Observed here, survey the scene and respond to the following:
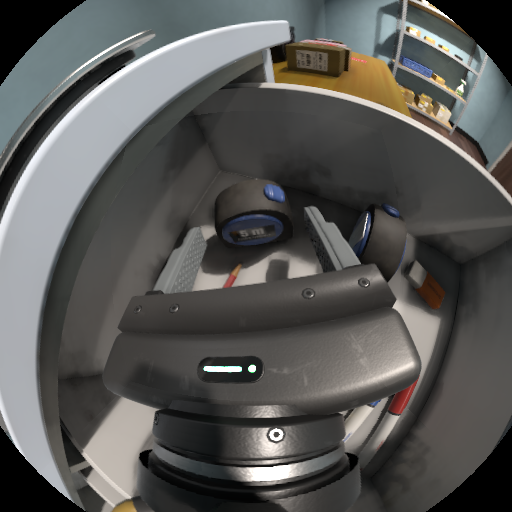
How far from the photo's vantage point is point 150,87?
0.033m

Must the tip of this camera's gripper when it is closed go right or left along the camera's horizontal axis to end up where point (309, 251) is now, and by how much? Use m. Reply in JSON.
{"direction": "right", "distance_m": 0.057}

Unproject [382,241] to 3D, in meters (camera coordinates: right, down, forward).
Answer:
(0.089, -0.010, 0.109)

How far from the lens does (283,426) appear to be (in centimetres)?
2.6

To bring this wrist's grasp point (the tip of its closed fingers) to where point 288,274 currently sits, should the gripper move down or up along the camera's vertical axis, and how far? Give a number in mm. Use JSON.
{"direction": "down", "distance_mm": 42}

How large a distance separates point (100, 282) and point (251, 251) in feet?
0.509

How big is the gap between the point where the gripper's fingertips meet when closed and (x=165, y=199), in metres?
0.100

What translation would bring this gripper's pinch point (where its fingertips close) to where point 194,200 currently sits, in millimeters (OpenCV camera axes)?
(-74, -45, 65)

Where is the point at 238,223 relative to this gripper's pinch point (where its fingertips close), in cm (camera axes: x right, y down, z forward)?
(-1.0, -0.1, -1.1)

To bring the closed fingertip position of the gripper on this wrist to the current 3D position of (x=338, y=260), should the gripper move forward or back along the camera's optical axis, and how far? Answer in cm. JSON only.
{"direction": "back", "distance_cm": 6.5}

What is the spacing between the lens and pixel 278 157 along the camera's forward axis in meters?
0.171

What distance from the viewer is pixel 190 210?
8.53 inches

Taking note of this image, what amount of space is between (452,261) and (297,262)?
22.0 centimetres

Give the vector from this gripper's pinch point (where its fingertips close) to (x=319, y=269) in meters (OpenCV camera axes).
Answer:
(0.066, 0.037, 0.024)

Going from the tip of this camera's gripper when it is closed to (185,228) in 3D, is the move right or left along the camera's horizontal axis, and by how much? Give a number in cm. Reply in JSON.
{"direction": "left", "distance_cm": 8.4}

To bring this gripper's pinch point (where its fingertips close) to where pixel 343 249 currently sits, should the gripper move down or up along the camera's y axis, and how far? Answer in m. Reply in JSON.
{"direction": "down", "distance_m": 0.021}

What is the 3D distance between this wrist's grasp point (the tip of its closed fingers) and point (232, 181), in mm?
110

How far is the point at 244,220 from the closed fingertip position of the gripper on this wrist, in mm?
15

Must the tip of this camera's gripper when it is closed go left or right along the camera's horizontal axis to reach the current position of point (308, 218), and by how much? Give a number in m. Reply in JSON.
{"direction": "right", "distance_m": 0.040}

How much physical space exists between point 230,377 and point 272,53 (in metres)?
0.882
